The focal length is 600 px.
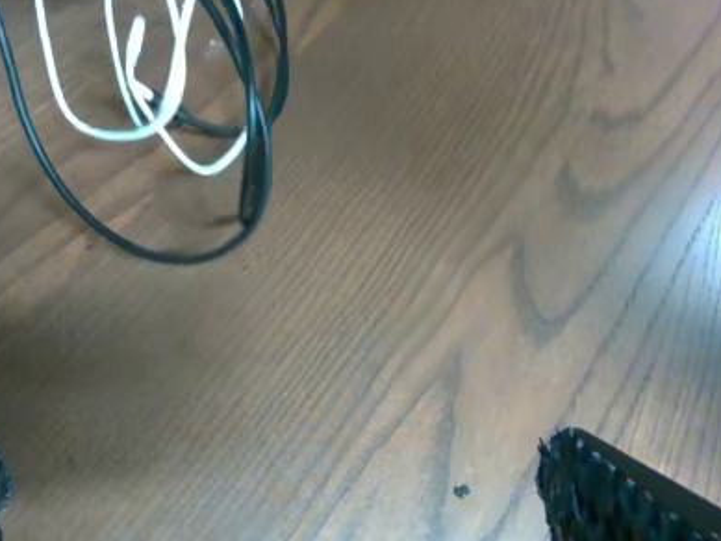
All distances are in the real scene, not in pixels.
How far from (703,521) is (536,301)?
28.9 centimetres

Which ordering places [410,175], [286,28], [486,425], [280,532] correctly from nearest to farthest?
[280,532] < [486,425] < [410,175] < [286,28]

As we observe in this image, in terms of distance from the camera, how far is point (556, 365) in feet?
1.121

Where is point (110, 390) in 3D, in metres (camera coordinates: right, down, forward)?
(-0.116, 0.056, 0.267)

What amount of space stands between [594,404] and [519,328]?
2.10 inches

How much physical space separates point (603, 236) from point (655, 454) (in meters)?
0.129

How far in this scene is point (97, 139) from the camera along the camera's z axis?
320mm

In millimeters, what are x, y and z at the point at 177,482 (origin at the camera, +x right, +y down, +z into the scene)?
(-81, 94, 260)

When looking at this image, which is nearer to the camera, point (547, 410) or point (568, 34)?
point (547, 410)

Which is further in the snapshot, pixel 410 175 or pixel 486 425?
pixel 410 175

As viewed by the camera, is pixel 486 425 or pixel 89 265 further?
pixel 486 425

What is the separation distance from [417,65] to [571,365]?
0.708ft

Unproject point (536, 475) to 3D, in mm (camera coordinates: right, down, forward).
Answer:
(84, 100, 311)

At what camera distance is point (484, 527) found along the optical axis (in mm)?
293

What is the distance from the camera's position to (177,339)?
0.940 feet

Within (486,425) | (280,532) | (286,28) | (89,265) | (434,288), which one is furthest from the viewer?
(286,28)

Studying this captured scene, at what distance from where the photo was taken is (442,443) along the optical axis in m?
0.304

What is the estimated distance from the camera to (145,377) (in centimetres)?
27.5

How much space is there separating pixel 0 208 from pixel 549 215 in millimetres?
316

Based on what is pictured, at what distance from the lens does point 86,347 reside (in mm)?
272

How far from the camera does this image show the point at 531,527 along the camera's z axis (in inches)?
11.82

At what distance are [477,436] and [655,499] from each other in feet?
0.786

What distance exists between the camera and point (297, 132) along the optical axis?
1.184 ft
